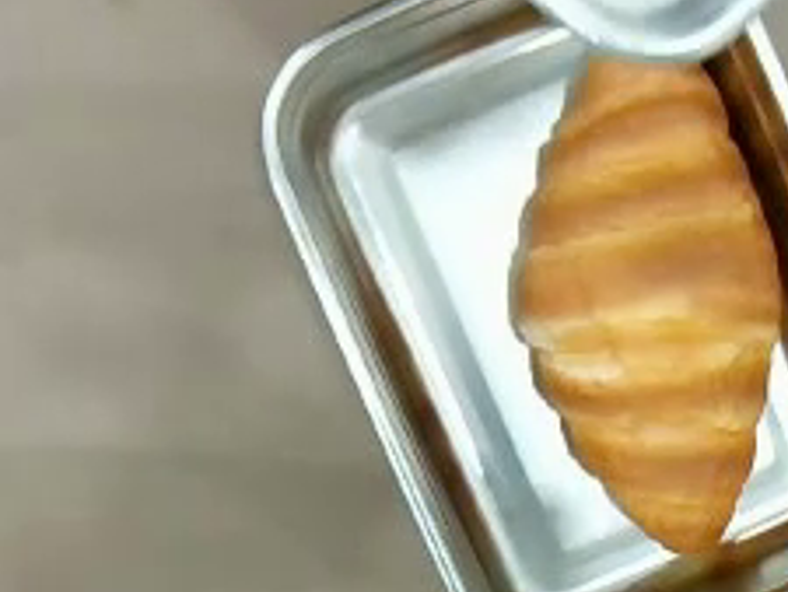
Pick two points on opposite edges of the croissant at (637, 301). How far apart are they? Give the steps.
Actual size ≈ 7.1 cm
Edges: (513, 281), (779, 325)
Size in the image = sqrt((779 - 513)^2 + (325 - 281)^2) = 270 px
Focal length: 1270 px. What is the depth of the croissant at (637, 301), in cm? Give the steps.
Distance from the camera = focal length * actual size / size in the image = 1270 * 7.1 / 270 = 33.4 cm
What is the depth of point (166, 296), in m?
0.365
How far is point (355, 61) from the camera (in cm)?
33.2
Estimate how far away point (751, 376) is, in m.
0.325
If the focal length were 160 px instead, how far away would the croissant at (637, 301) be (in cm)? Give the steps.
Distance from the camera = focal length * actual size / size in the image = 160 * 7.1 / 270 = 4.2 cm
